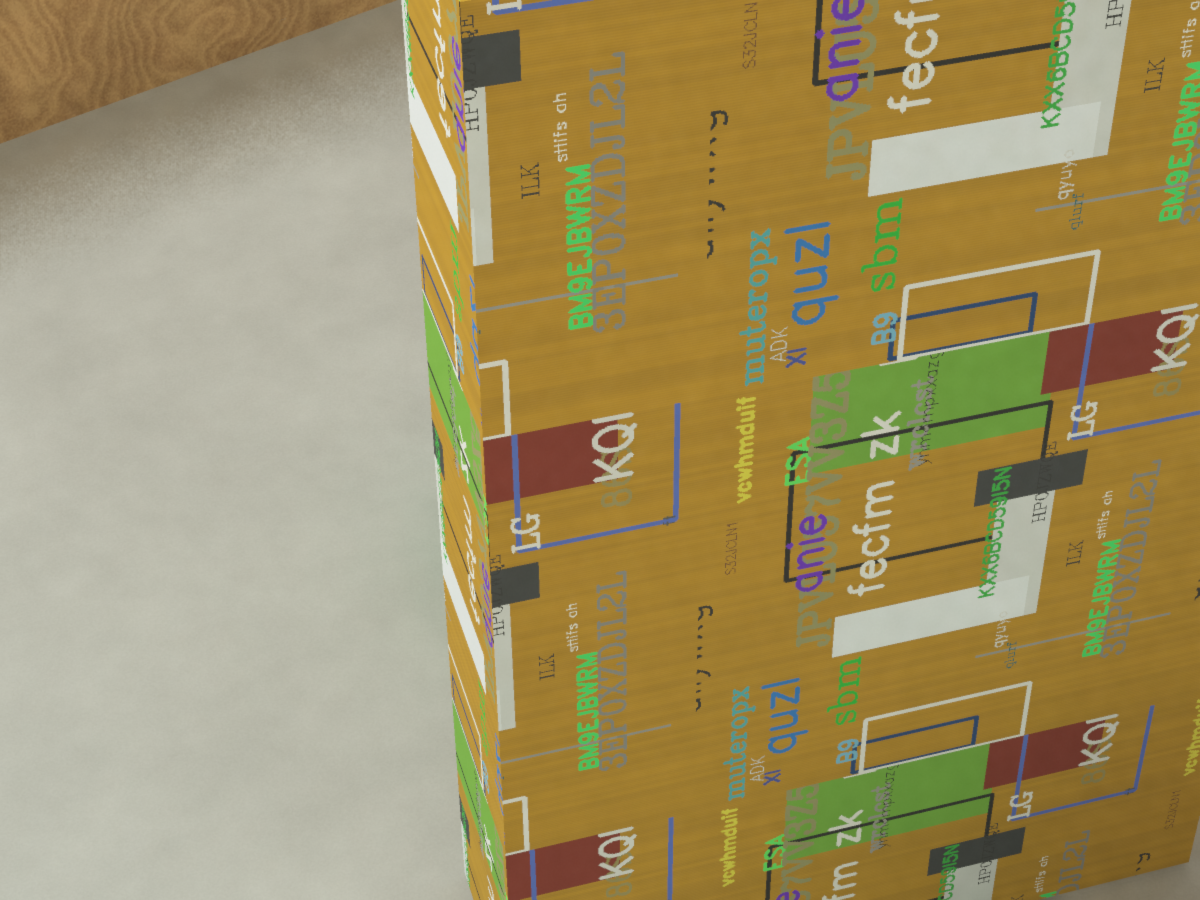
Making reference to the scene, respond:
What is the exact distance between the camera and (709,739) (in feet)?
1.844

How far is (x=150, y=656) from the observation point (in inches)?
28.49

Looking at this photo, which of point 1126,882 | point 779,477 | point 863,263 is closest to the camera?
point 863,263

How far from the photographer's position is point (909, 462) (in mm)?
522

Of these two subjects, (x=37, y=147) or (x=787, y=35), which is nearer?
(x=787, y=35)

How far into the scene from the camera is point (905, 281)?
1.601 ft

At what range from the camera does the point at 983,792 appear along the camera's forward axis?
0.607 metres

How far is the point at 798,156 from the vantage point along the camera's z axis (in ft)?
1.507

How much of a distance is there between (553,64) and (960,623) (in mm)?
200

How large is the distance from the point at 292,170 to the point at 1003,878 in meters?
0.452

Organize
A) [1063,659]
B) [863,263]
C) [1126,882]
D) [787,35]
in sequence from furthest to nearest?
[1126,882] → [1063,659] → [863,263] → [787,35]

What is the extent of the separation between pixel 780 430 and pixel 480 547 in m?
0.072

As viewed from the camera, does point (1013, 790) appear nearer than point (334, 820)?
Yes

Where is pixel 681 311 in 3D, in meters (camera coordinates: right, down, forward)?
(0.017, -0.029, 0.475)

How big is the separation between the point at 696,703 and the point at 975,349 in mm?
112

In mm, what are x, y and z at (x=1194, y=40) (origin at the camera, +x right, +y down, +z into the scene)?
(122, -84, 470)

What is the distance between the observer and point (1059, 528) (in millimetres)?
551

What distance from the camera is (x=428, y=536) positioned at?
0.766 m

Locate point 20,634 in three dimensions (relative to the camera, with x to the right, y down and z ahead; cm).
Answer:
(-18.5, 5.9, 73.2)

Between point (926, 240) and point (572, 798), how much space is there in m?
0.169

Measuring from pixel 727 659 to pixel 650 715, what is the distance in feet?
0.077

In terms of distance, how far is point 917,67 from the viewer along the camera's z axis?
0.454 m
